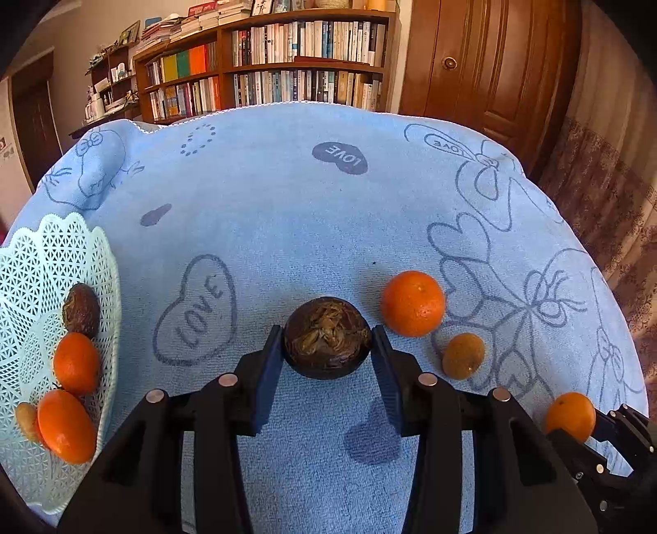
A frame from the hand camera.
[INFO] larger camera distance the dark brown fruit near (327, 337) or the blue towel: the blue towel
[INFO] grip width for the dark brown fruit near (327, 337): 0.041 m
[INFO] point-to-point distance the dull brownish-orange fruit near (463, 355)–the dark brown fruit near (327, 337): 0.078 m
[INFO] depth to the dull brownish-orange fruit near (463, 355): 0.118 m
